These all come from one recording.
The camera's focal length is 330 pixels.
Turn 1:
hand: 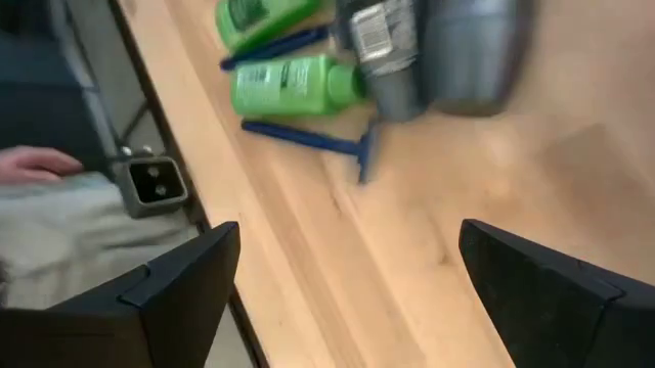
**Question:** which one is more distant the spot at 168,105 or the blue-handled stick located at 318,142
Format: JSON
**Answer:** {"answer": "spot at 168,105"}

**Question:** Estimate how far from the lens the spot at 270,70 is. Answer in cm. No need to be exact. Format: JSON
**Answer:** {"answer_cm": 22}

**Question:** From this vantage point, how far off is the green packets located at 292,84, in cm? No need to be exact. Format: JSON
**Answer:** {"answer_cm": 21}

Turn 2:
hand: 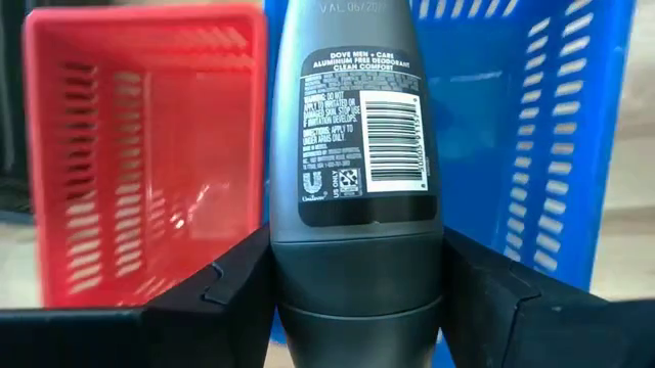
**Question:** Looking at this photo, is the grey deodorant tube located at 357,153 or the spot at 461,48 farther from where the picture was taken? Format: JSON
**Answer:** {"answer": "spot at 461,48"}

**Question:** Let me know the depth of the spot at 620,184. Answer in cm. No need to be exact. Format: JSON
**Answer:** {"answer_cm": 15}

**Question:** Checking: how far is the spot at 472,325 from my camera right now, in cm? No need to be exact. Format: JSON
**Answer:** {"answer_cm": 8}

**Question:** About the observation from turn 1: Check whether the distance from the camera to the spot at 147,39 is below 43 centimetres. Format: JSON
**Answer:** {"answer": true}

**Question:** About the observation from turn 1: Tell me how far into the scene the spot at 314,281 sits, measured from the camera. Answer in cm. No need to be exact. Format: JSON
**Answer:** {"answer_cm": 23}

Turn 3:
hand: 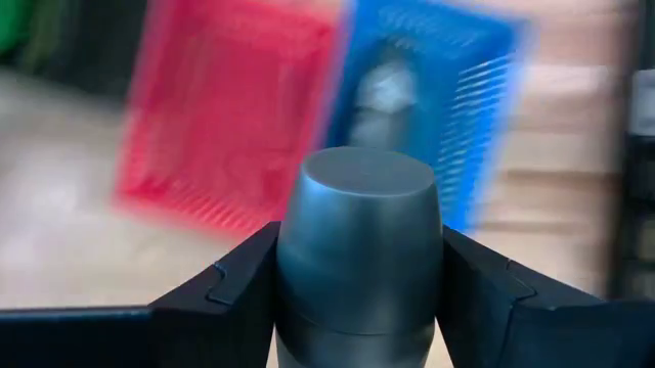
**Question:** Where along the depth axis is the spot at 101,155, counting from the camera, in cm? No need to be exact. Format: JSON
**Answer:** {"answer_cm": 26}

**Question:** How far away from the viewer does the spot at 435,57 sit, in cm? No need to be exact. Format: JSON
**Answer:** {"answer_cm": 24}

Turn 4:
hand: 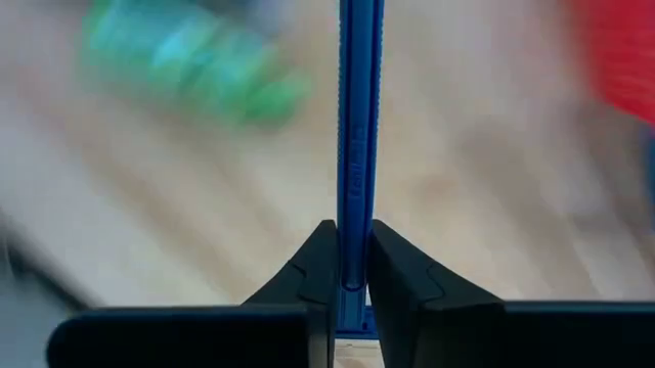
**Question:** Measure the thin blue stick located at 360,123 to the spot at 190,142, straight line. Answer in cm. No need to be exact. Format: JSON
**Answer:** {"answer_cm": 14}

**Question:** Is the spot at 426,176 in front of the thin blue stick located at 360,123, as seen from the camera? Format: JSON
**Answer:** {"answer": false}

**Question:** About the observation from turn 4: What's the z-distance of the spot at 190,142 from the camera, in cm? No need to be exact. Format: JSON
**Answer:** {"answer_cm": 19}

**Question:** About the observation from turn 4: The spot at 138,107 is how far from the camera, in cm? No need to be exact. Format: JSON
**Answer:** {"answer_cm": 18}

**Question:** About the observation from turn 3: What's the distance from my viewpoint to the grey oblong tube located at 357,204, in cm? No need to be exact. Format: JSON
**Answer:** {"answer_cm": 7}

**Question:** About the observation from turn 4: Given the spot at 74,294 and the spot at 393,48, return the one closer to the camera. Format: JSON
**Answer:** {"answer": "spot at 393,48"}

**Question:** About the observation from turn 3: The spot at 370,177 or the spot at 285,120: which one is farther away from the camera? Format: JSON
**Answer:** {"answer": "spot at 285,120"}

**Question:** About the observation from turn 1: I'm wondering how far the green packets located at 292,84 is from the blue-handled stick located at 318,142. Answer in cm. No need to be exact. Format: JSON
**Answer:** {"answer_cm": 4}

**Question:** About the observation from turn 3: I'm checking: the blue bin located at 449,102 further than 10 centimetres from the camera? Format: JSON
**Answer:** {"answer": true}

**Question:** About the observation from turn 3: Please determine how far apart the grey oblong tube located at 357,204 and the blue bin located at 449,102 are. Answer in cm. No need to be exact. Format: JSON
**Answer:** {"answer_cm": 21}

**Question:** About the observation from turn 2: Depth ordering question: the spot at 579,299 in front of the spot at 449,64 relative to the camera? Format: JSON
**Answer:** {"answer": true}

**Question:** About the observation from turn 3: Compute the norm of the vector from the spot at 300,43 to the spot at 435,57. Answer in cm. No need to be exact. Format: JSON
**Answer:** {"answer_cm": 10}

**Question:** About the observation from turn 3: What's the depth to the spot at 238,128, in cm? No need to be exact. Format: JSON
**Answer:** {"answer_cm": 26}

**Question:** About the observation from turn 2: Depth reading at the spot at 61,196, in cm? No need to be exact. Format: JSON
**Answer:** {"answer_cm": 18}

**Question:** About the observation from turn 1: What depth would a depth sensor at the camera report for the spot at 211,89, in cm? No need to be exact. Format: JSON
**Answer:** {"answer_cm": 27}

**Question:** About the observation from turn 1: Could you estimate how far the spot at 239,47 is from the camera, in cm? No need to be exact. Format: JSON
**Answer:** {"answer_cm": 24}

